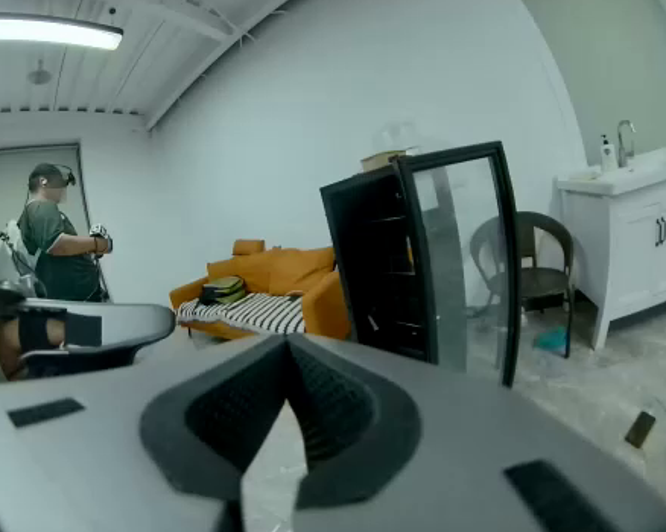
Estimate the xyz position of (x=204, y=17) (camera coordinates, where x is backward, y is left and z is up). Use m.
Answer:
(-1.002, 0.961, 2.014)

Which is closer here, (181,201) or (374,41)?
(374,41)

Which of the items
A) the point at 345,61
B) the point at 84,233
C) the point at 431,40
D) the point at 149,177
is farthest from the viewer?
the point at 149,177

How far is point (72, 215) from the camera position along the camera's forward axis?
154.3cm

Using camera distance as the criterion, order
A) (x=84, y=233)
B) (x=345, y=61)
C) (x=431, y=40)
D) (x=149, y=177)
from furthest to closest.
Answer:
(x=149, y=177)
(x=84, y=233)
(x=345, y=61)
(x=431, y=40)

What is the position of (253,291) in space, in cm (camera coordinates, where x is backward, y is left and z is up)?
(-187.5, 66.3, -22.7)

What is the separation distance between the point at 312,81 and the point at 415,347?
1.77 metres

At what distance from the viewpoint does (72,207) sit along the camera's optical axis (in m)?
1.53

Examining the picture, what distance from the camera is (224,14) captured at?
1.08 metres

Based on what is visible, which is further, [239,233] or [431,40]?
[239,233]

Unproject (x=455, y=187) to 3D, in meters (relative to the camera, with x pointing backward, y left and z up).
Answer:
(-0.633, -0.368, 0.215)

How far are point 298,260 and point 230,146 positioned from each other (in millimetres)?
1268

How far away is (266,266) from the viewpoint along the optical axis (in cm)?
177.9

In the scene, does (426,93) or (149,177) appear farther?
(149,177)

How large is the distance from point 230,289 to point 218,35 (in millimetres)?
2252

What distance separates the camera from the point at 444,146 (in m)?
1.18

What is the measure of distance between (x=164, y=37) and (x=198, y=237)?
7.056 feet

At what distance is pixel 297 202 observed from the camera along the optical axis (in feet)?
5.54

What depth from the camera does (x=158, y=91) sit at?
1.76 meters

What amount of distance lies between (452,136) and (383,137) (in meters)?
0.40

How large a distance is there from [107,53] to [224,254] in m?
2.39

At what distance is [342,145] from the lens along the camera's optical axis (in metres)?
1.40

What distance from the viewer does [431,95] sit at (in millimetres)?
1095
